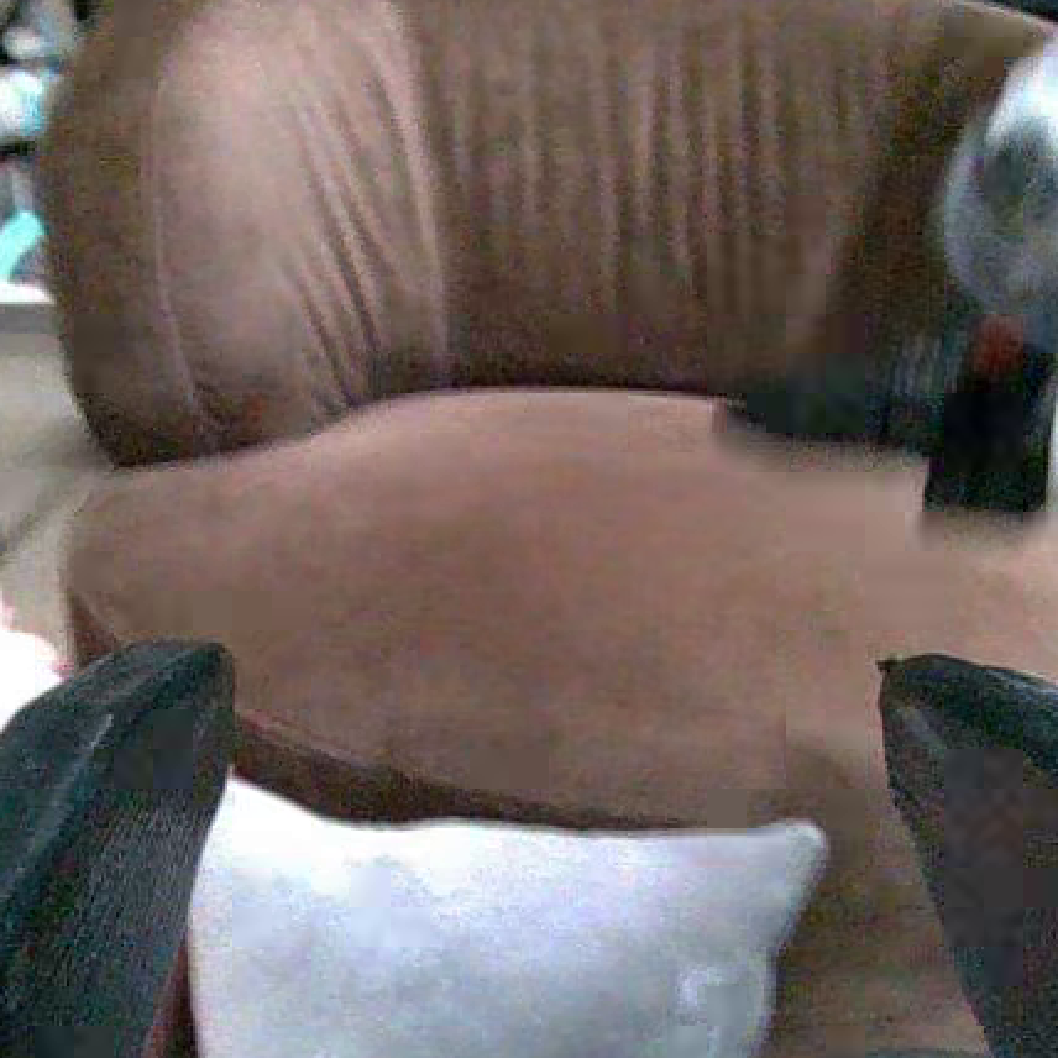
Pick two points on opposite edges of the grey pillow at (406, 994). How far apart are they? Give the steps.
Physical size ≈ 24.5 cm
Edges: (191, 978), (768, 1023)
Apparent size = √((768 - 191)² + (1023 - 978)²) = 579 px
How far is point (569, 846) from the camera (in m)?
0.417
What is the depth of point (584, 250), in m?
0.839
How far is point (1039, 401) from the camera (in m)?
0.261
